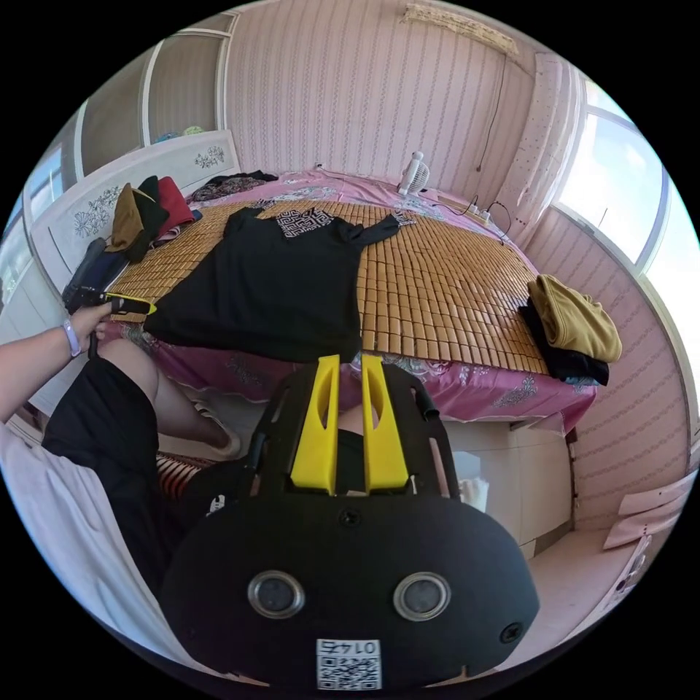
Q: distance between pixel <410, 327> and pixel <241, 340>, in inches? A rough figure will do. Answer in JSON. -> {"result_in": 12}
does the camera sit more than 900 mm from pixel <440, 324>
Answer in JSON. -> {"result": false}
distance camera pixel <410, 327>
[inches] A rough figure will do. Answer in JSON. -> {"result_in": 15}
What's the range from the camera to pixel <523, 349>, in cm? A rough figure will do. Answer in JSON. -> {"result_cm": 38}
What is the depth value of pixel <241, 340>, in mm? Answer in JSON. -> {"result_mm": 331}
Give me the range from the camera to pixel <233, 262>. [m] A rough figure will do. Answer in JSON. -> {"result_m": 0.44}
